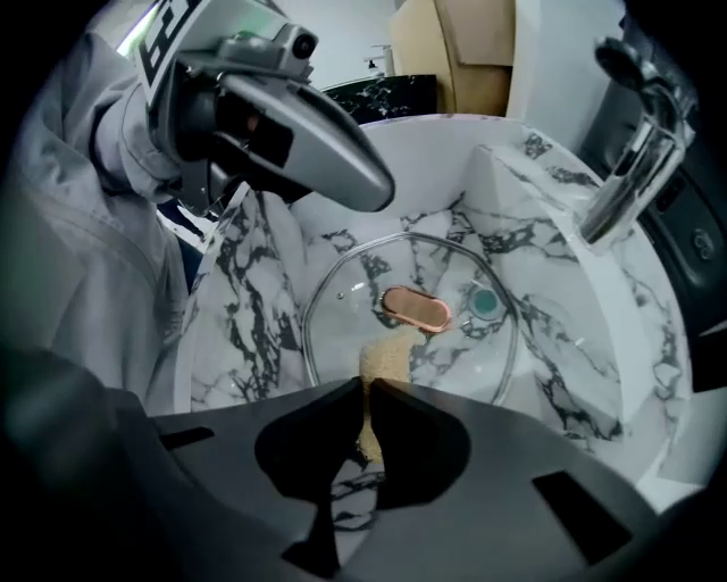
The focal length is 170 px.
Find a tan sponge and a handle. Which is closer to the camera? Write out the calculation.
Tan sponge: pixel (381, 363), depth ≈ 11.8 cm
Handle: pixel (417, 307), depth ≈ 16.5 cm
Compare the depths: 11.8 < 16.5
Closer: tan sponge
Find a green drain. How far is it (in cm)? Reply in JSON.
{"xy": [486, 302], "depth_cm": 22.3}
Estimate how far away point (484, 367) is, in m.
0.19
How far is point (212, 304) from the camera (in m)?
0.11
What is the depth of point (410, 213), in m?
0.31
